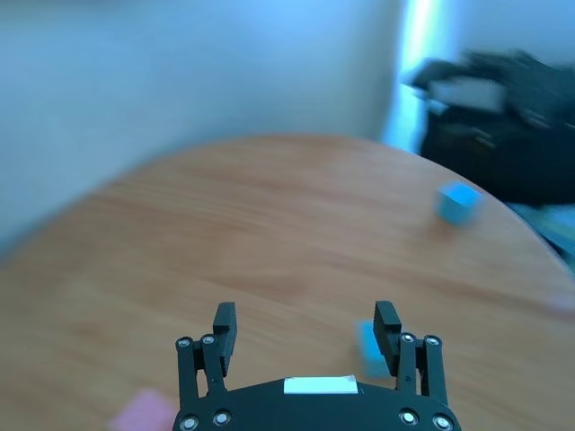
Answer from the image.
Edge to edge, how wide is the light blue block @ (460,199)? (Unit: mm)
My estimate is 38 millimetres.
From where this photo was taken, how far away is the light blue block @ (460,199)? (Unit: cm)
36.4 centimetres.
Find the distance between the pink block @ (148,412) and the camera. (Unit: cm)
Approximately 23.4 centimetres.
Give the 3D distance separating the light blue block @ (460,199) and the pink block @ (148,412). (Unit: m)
roughly 0.338 metres
